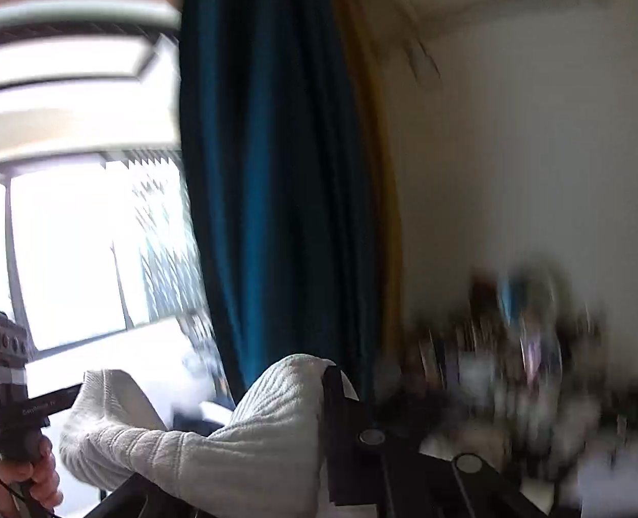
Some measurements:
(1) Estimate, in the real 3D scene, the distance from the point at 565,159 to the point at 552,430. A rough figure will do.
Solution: 71 cm
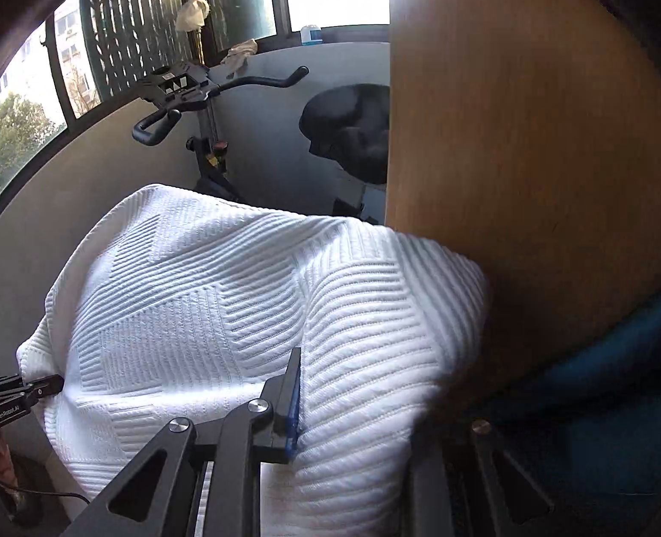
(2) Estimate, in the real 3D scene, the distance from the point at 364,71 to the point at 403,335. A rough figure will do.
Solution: 84 cm
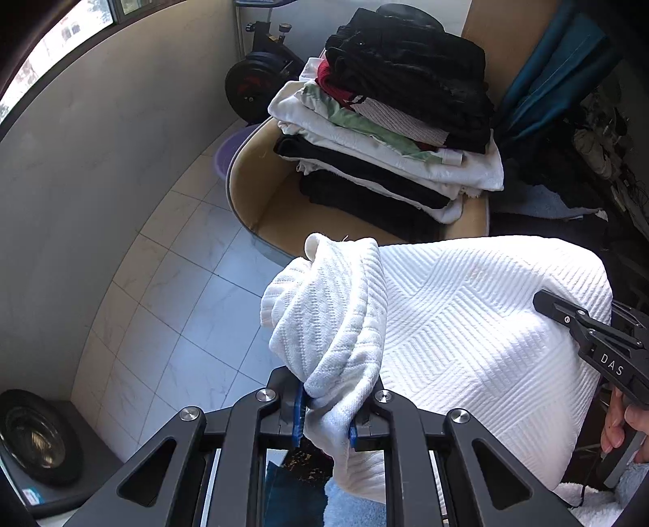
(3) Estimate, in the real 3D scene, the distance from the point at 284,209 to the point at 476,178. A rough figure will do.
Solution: 46 cm
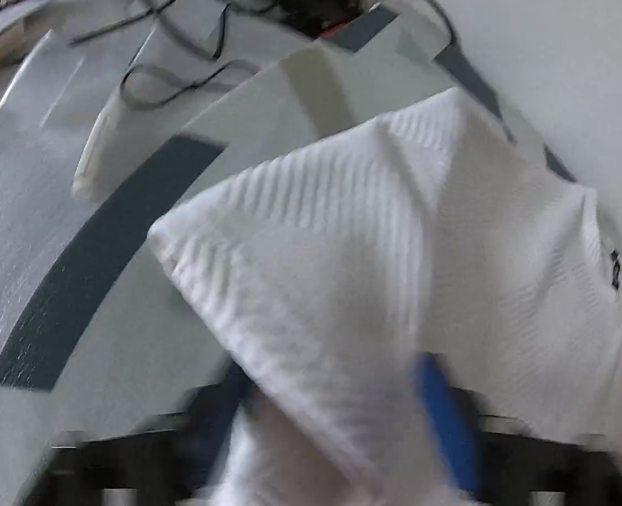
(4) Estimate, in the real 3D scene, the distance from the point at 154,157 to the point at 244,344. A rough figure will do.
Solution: 10 cm
